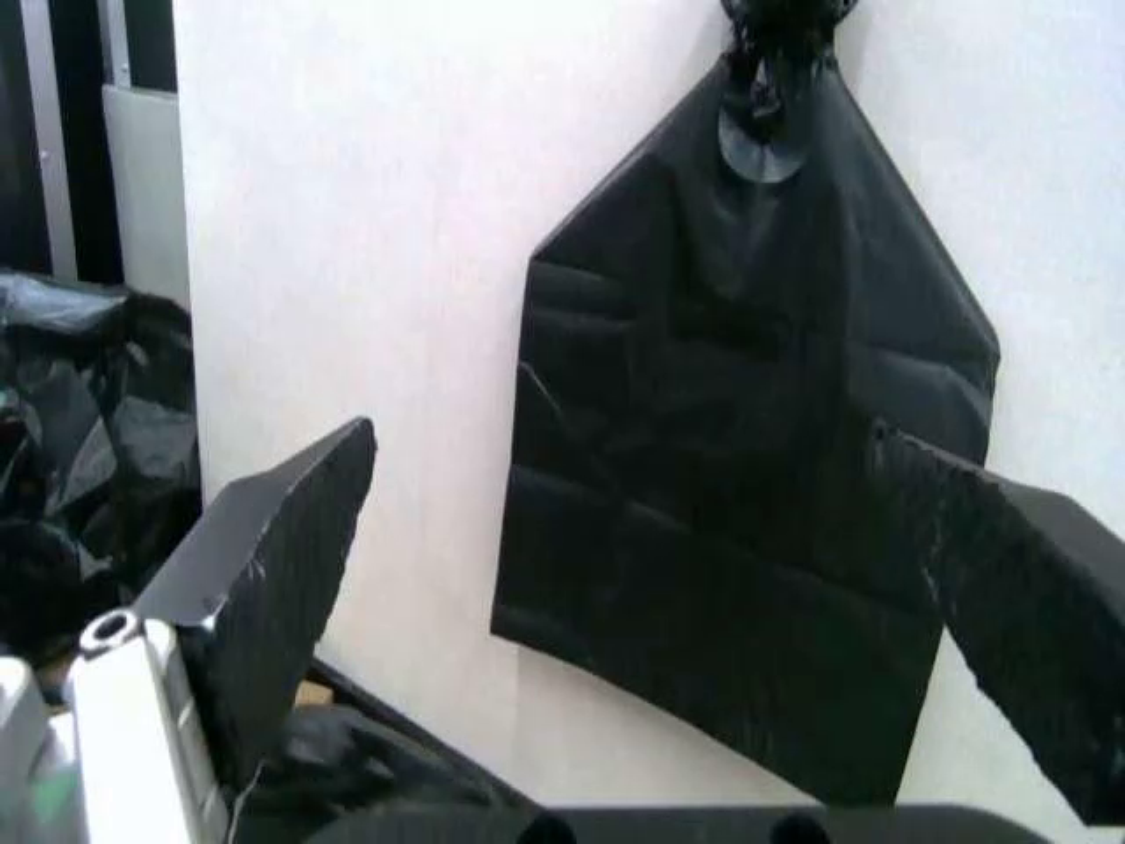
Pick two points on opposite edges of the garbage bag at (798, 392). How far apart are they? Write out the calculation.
True size ≈ 30.8 cm
Edge pixels: (522, 323), (987, 440)
Apparent size = sqrt((987 - 522)^2 + (440 - 323)^2) = 479 px
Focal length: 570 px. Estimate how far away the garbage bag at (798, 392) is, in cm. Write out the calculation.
Distance = focal length * true size / apparent size = 570 * 30.8 / 479 = 36.7 cm
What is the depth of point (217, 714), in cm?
7.0
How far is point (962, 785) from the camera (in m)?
0.375
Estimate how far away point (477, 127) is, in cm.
45.8
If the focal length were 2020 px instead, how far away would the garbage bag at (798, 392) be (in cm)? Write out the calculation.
Distance = focal length * true size / apparent size = 2020 * 30.8 / 479 = 129.9 cm
